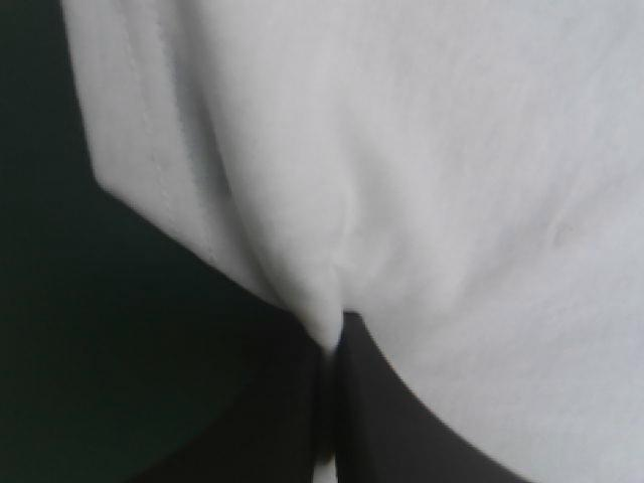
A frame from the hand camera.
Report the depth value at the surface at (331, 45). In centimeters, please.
Approx. 10 centimeters

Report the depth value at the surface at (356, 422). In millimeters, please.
Approx. 75 millimeters

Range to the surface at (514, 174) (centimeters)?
Approx. 11 centimeters

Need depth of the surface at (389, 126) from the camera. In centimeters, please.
Approx. 10 centimeters

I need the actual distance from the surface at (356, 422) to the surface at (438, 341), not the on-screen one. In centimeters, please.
Approx. 5 centimeters

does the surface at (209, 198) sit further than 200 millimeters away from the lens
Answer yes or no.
No

